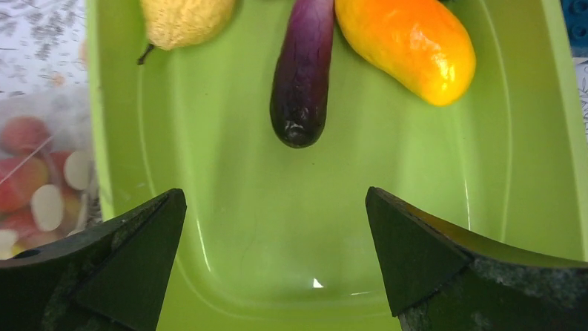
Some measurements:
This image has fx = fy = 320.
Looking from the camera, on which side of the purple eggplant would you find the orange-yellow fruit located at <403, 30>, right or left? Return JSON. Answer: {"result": "right"}
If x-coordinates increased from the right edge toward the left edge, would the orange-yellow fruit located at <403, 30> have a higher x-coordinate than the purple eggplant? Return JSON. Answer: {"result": "no"}
